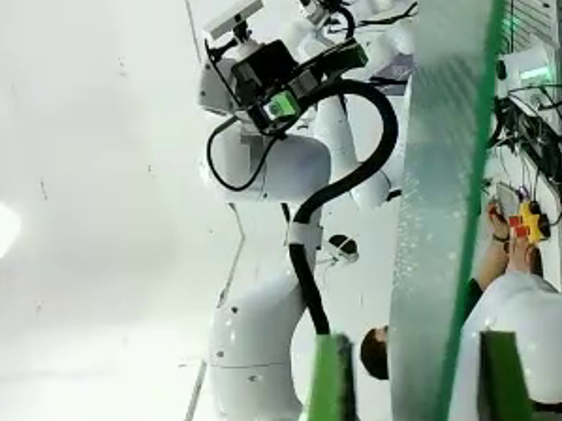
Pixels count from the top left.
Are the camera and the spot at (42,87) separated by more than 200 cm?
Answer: Yes
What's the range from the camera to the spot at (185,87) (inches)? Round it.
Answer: Roughly 189 in
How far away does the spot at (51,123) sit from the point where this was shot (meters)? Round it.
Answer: Roughly 4.80 m
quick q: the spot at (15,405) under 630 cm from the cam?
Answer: Yes
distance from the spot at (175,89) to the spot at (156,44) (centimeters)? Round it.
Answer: Roughly 36 cm
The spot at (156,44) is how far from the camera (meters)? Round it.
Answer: Roughly 4.63 m
